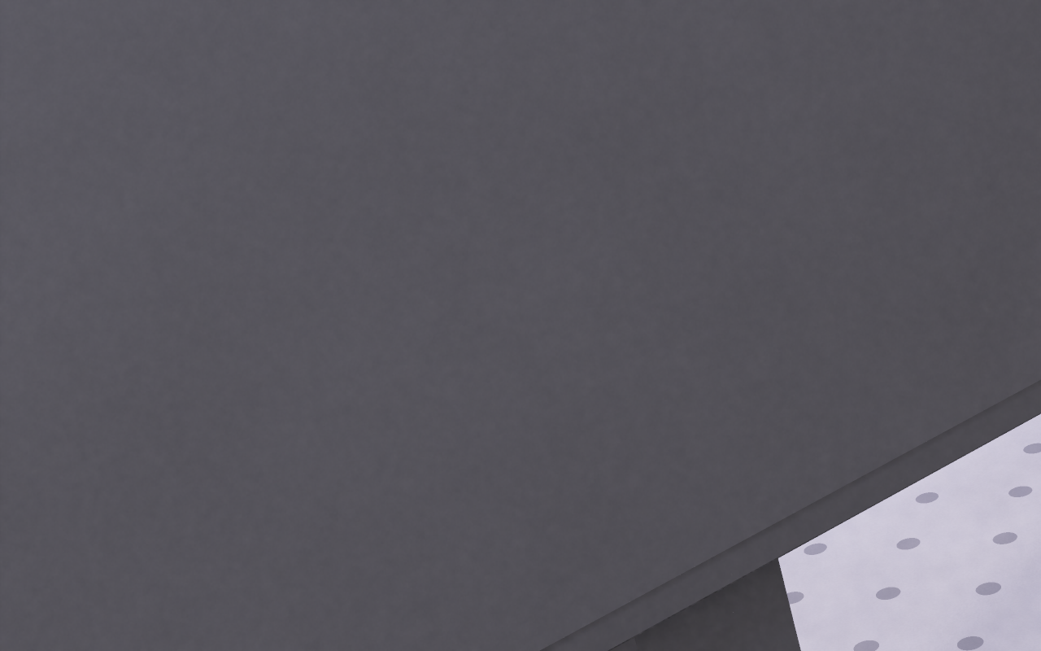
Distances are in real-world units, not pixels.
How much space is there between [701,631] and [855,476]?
0.067 meters

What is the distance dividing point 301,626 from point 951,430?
0.740 feet

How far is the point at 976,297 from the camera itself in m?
0.668

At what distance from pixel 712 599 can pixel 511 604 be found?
0.078 m

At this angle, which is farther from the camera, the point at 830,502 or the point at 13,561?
the point at 830,502

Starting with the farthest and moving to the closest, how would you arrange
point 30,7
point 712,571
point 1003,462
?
point 1003,462
point 712,571
point 30,7

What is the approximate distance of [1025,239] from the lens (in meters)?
0.675

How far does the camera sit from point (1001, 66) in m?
0.657

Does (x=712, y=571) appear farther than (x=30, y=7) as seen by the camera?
Yes

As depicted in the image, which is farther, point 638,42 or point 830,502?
point 830,502

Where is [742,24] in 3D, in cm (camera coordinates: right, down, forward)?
(6.3, -8.5, 60.6)

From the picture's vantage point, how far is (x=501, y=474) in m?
0.591

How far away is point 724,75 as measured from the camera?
1.988ft

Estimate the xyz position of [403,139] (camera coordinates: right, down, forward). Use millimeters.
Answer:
(-30, -48, 558)

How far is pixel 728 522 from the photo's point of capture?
2.079 feet

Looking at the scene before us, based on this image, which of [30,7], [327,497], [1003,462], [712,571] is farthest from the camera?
[1003,462]

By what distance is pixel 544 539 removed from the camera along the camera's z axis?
23.69 inches

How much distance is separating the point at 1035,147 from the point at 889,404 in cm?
9.4

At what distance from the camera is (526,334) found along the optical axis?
0.587 meters

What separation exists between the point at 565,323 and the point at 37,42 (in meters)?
0.168

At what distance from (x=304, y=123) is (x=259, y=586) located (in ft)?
0.398

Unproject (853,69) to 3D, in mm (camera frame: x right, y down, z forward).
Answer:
(98, -75, 629)

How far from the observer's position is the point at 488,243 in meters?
0.576
